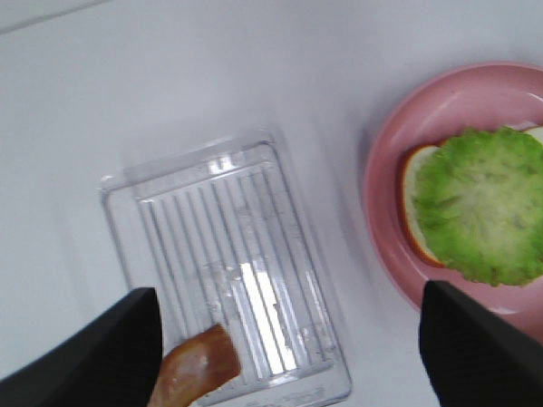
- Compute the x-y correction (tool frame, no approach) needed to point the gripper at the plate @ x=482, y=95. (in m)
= 0.157 to the right, then 0.021 up
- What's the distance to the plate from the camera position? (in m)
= 0.356
